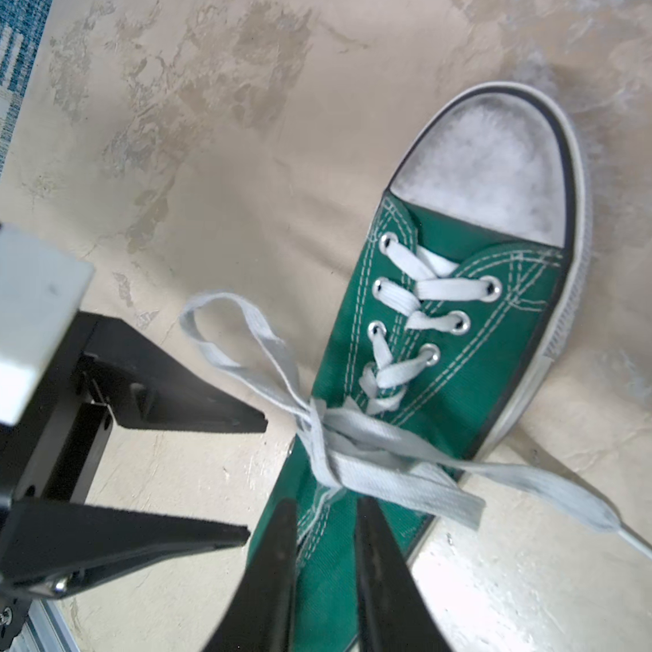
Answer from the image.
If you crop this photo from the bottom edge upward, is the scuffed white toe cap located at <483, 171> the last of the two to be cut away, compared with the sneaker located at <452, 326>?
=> yes
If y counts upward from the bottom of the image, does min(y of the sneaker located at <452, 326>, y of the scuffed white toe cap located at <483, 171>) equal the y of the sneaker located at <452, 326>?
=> yes
